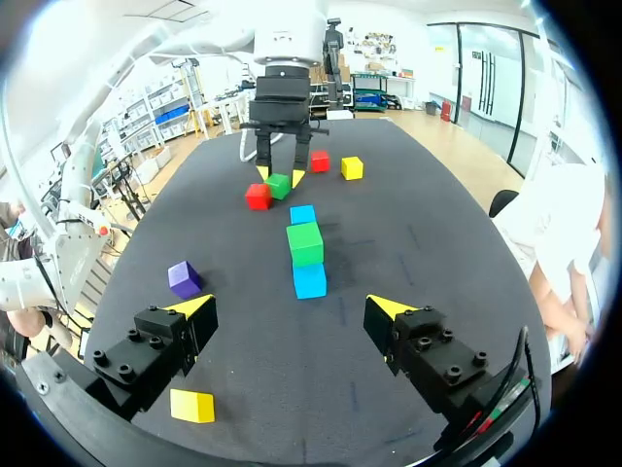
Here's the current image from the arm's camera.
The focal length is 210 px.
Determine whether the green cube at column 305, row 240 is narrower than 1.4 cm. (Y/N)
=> N
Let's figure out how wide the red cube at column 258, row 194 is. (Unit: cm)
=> 3.9 cm
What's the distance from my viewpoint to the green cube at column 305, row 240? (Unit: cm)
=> 18.5 cm
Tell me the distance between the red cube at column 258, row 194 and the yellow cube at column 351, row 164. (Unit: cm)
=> 16.4 cm
